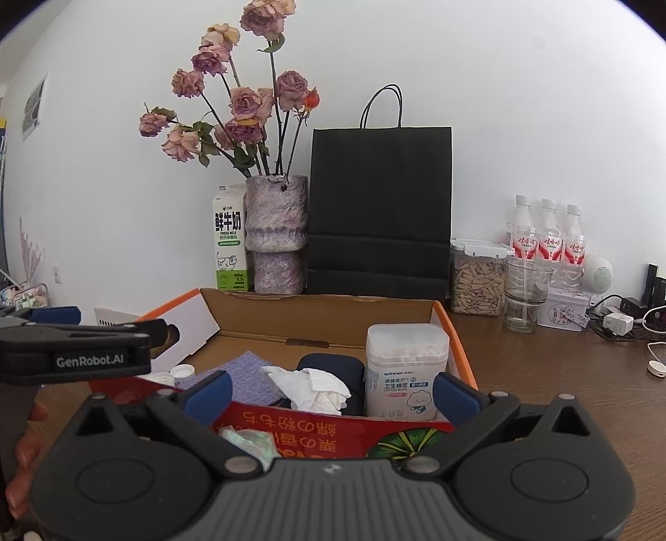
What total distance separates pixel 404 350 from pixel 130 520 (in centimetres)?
21.6

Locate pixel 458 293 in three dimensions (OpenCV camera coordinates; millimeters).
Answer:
(218, -14, 514)

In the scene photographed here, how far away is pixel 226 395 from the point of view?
11.6 cm

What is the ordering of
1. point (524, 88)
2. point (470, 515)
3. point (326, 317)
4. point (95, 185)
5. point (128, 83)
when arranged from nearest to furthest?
point (470, 515) → point (326, 317) → point (524, 88) → point (128, 83) → point (95, 185)

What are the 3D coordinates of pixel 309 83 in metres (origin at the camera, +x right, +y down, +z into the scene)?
(-0.054, -0.480, 0.561)

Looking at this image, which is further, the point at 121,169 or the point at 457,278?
the point at 121,169

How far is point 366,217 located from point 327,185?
0.090 m

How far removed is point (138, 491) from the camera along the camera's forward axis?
1.59 inches

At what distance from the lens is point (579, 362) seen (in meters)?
0.331

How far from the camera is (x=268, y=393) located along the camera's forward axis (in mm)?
287

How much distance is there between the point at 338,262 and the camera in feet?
1.808

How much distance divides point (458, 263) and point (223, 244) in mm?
467

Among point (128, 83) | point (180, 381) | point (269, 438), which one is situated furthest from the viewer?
point (128, 83)

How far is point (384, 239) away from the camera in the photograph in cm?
51.9

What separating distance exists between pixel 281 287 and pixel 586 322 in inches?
23.22

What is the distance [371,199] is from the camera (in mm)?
509

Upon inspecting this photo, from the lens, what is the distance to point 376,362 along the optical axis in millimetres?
231

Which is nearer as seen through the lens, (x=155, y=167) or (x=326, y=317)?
(x=326, y=317)

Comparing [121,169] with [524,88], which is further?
[121,169]

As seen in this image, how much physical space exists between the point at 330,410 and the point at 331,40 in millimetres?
732

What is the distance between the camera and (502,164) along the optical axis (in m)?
0.513

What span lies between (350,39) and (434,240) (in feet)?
1.628

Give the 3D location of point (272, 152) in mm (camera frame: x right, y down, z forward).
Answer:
(-121, -295, 555)
